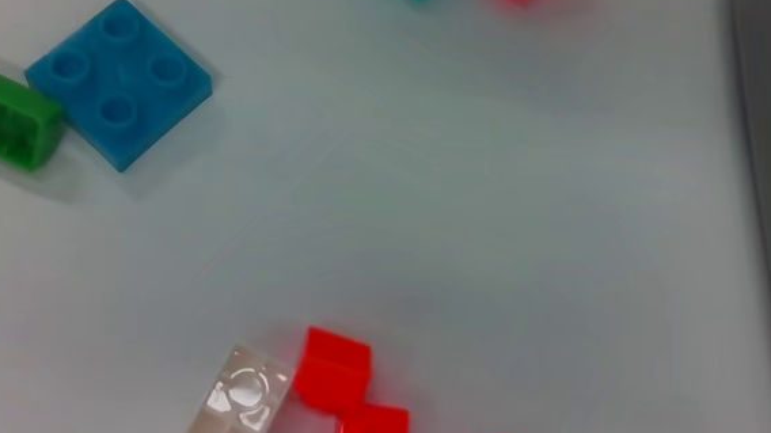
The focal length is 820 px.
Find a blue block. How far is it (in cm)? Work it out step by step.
Pixel: (124, 82)
Edges: (74, 34), (170, 130)
Size in pixels = sqrt((170 - 74)^2 + (130 - 34)^2) = 136 px
Real size: about 3.1 cm
Depth = focal length * real size / size in pixels = 820 * 3.1 / 136 = 18.7 cm
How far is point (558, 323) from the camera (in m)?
0.205
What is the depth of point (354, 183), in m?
0.208
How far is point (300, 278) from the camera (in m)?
0.197
